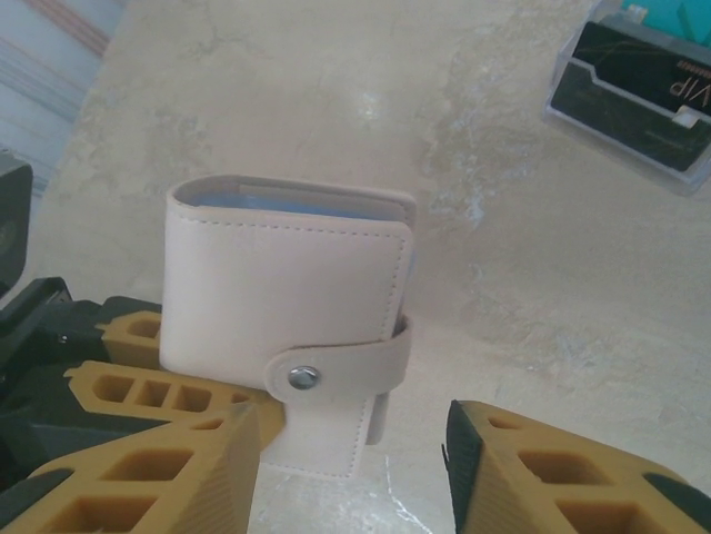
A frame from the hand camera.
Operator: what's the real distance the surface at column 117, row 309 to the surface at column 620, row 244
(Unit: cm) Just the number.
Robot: 27.1
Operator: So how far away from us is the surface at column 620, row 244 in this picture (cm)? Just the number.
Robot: 26.3
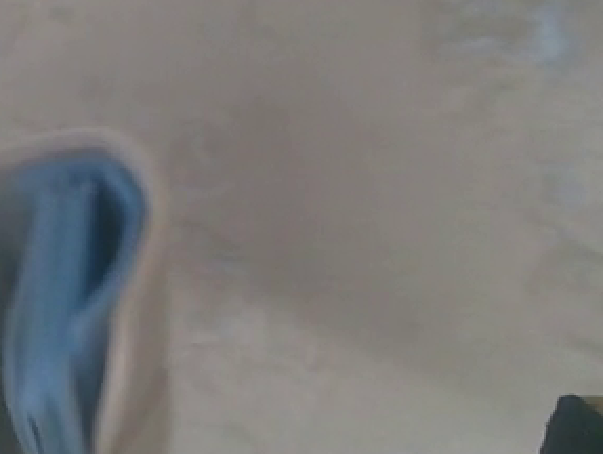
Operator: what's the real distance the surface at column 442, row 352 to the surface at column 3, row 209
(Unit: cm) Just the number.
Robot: 14.9
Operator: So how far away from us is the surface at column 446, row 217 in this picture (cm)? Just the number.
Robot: 27.3
